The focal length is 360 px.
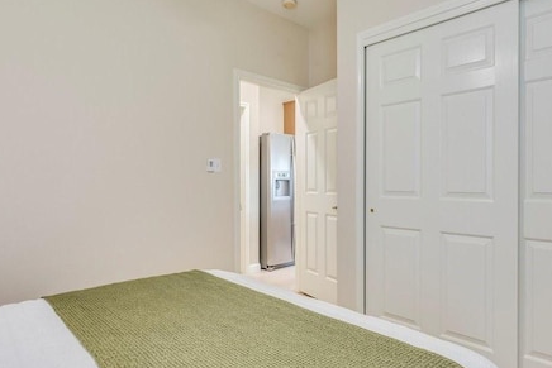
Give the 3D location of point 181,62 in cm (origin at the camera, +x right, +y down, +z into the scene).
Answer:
(-69, -91, 278)

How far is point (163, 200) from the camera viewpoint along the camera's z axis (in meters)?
2.70

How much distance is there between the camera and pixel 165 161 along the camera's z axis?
2705mm

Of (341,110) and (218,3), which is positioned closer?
(341,110)

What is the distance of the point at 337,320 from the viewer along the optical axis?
3.73ft

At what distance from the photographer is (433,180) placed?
1999 mm

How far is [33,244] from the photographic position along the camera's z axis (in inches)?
86.3

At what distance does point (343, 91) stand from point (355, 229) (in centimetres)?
96

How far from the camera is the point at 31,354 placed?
3.30 ft

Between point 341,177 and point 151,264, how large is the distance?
1.46m

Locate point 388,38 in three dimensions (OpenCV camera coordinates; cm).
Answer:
(71, -91, 222)

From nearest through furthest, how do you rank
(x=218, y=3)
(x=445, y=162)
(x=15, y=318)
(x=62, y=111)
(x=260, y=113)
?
1. (x=15, y=318)
2. (x=445, y=162)
3. (x=62, y=111)
4. (x=218, y=3)
5. (x=260, y=113)

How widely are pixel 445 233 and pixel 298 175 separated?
1.79 m

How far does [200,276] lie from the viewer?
5.74 ft

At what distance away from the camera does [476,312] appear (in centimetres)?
182

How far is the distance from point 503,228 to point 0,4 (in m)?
2.90

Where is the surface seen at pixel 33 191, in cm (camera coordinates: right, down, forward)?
(-136, 4, 219)

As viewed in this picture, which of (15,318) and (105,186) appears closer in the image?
(15,318)

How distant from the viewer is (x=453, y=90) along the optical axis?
1.89 metres

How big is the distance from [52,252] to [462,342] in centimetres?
238

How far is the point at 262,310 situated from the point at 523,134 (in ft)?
4.83

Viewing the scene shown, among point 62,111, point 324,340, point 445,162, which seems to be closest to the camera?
point 324,340

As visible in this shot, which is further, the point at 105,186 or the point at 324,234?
the point at 324,234
